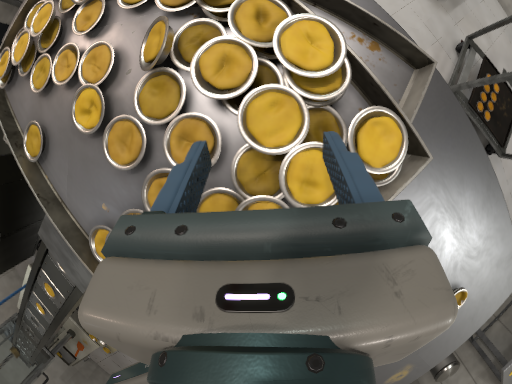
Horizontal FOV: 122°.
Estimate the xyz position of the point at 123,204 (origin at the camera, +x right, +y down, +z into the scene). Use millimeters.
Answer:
(-167, 16, 271)

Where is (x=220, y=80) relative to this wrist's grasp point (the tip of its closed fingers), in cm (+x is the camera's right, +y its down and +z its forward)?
(-3.9, -7.2, 4.0)

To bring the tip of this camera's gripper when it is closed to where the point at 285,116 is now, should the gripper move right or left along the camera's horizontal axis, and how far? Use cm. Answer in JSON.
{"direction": "right", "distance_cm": 2.0}

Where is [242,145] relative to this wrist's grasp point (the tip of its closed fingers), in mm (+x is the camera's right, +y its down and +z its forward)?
(-20, -18, 84)

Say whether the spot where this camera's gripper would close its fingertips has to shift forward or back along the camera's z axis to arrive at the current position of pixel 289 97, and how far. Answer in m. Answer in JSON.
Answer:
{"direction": "forward", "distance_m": 0.040}

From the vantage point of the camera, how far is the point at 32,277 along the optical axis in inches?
19.49

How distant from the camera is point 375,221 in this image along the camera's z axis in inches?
2.71

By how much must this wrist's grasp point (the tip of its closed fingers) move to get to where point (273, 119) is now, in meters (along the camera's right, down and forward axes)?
(0.009, -0.034, 0.044)

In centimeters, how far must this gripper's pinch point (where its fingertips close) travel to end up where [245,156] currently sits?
7.4

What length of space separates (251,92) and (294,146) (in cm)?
6.2

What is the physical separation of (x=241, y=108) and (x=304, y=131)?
5.9cm

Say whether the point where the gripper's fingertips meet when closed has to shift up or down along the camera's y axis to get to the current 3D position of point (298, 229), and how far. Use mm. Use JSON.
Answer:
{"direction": "down", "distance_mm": 41}

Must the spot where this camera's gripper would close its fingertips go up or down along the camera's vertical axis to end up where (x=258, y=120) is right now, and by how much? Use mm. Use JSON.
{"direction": "up", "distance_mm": 33}

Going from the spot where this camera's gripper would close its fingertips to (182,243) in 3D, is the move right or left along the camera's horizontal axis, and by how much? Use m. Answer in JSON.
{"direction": "left", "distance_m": 0.029}

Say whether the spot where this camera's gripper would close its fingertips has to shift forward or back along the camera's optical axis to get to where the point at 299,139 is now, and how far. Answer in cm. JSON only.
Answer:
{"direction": "forward", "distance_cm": 4.5}

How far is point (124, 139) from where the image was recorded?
0.794 ft

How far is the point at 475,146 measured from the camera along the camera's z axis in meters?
0.322

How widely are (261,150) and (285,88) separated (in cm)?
6.0

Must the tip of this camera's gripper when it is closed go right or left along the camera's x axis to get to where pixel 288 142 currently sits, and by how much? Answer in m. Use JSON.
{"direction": "right", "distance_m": 0.022}

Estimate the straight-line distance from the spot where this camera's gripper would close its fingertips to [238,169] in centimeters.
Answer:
8.0
